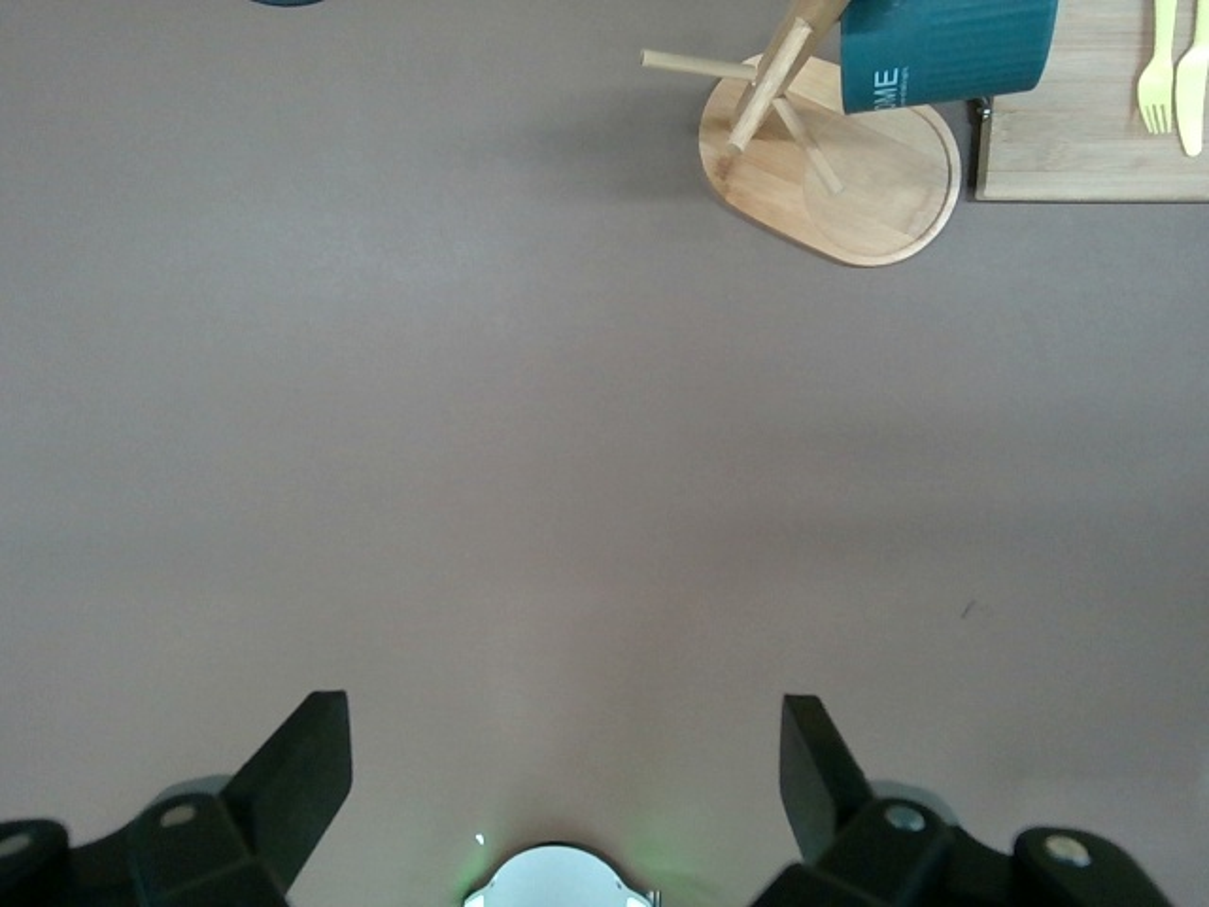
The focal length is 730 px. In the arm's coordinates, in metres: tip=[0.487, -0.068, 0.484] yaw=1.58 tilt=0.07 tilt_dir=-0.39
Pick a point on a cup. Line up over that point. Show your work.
Cup: pixel (943, 50)
Spot straight below the gripper: (613, 448)
Error right in the image ≈ 0.174 m
Error up in the image ≈ 0.230 m
Image right, in the arm's axes = (cos(yaw), sin(yaw)) = (cos(1.58), sin(1.58)) = (-0.009, 1.000)
Image up, in the arm's axes = (-sin(yaw), cos(yaw)) = (-1.000, -0.009)
Move = error right * image right + error up * image up = 0.174 * (-0.009, 1.000) + 0.230 * (-1.000, -0.009) = (-0.232, 0.172) m
New position = tip + move = (0.487, -0.068) + (-0.232, 0.172) = (0.255, 0.104) m
Length of the move = sqrt((-0.232)^2 + 0.172^2) = 0.289 m
Already lined up (within 0.02 m)? 0.289 >= 0.02, so no
